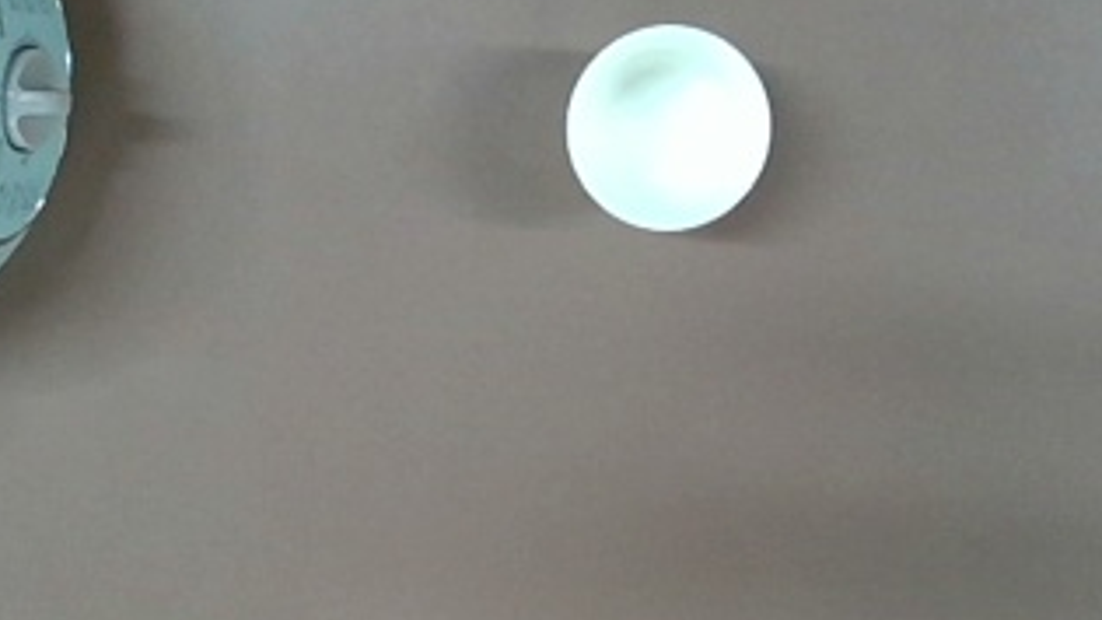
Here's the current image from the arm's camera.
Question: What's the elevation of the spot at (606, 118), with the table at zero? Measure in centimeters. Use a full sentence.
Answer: The spot at (606, 118) is 7.5 centimetres above the table.

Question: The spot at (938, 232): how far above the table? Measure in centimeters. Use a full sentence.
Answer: The spot at (938, 232) is 0.0 centimetres above the table.

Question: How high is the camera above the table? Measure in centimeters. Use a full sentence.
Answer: The lens's height over the table is 60.1 centimetres.

